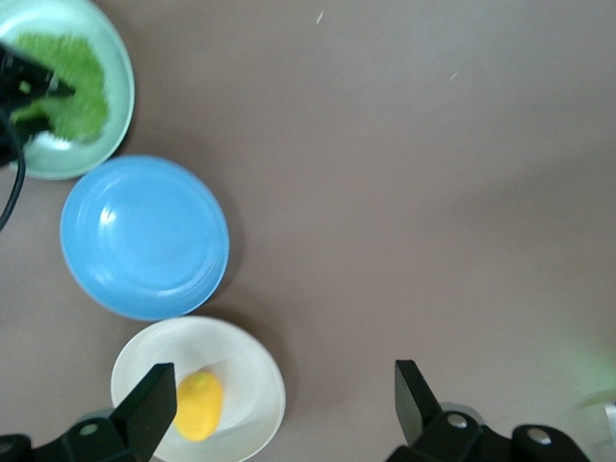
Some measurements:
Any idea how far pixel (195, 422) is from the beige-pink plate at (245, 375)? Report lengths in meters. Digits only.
0.081

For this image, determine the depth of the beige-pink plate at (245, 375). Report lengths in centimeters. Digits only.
49.6

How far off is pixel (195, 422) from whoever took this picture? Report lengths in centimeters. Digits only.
45.0

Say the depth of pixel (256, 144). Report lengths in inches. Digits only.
17.0

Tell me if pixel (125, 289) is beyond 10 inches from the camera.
yes

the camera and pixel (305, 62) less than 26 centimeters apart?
no

